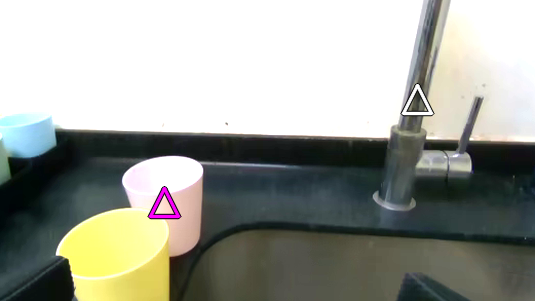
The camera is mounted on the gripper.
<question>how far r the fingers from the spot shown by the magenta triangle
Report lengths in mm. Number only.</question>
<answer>210</answer>
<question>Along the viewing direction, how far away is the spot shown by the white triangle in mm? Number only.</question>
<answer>363</answer>
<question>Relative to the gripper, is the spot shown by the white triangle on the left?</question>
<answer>No.</answer>
